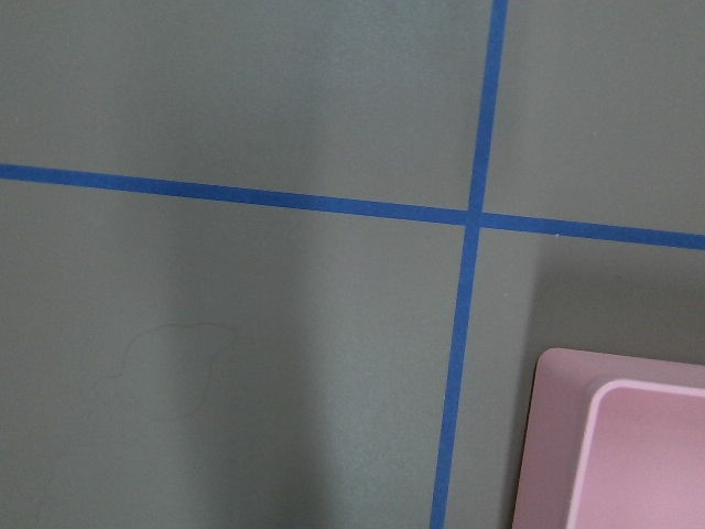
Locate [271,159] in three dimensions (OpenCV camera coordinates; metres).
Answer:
(-0.055, -0.069, 0.341)

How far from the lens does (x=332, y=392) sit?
0.353 meters

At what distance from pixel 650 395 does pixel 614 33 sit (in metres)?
0.242

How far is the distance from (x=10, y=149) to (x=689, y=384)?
0.432m

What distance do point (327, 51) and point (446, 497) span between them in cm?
31.5

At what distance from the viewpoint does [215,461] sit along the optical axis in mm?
358

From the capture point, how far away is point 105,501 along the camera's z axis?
1.188 ft

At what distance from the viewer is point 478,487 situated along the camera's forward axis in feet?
1.168

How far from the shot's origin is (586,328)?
0.346 meters

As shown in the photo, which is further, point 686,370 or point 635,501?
point 635,501

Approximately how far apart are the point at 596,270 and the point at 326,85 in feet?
0.717

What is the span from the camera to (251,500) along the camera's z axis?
36.0cm

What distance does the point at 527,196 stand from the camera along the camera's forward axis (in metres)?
0.340

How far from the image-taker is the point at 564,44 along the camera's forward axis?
331 mm

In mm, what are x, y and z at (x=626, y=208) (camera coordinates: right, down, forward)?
(181, -36, 339)

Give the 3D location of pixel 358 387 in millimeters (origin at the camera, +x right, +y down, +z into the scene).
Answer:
(3, 86, 352)

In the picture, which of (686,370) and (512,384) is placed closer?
(686,370)

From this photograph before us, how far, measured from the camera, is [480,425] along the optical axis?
0.352 metres

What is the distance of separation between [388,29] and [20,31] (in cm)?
24.5

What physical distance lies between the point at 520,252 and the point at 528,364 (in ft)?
0.251

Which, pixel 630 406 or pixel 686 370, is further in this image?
pixel 630 406
